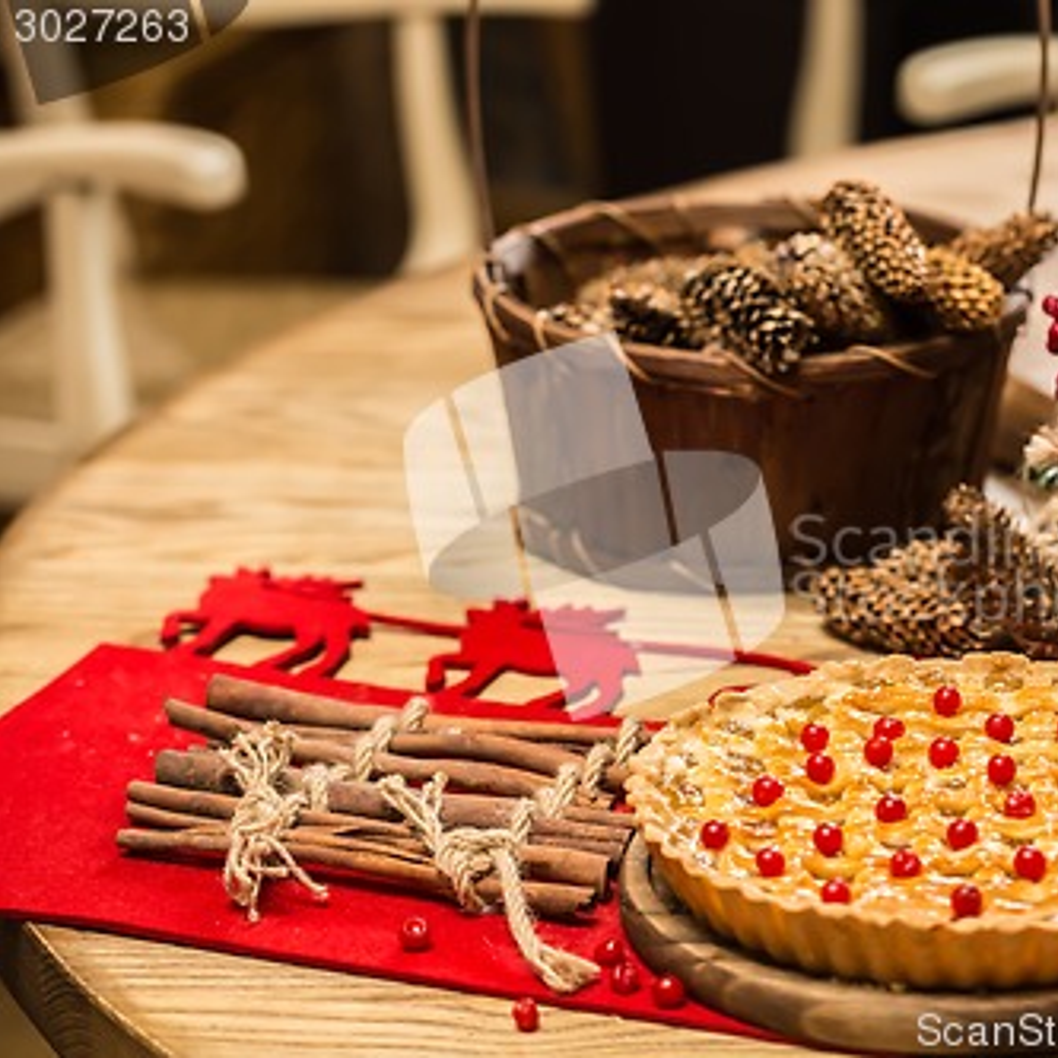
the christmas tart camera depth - 1.33 m
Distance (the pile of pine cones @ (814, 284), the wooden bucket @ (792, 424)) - 0.07 m
